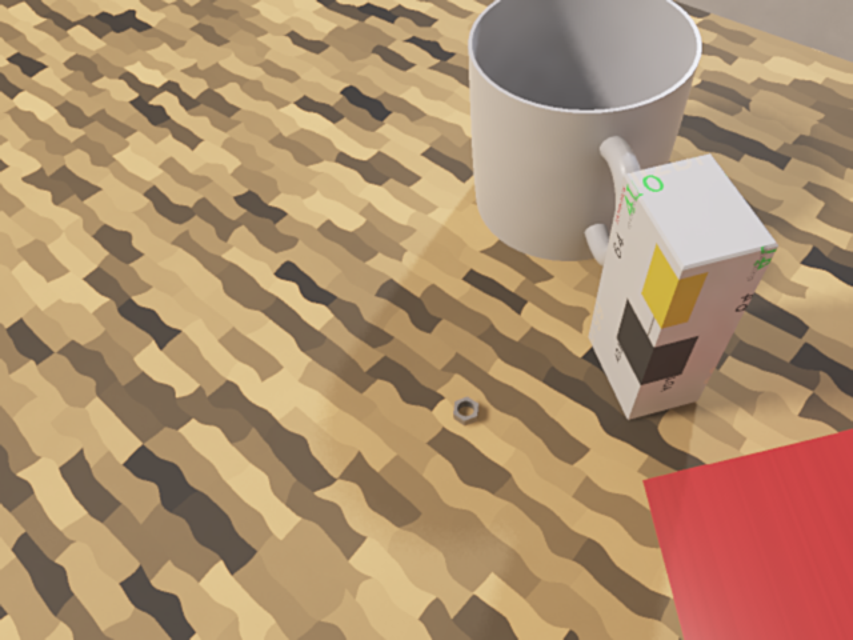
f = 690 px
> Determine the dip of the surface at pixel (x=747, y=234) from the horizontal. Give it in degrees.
0°
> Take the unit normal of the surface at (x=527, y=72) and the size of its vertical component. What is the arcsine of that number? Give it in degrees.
1°
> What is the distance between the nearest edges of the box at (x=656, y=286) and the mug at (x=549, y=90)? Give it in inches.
0.3 inches
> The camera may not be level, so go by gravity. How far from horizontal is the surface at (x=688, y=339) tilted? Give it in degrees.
90°
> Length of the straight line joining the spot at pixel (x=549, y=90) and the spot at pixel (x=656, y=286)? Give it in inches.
6.7 inches
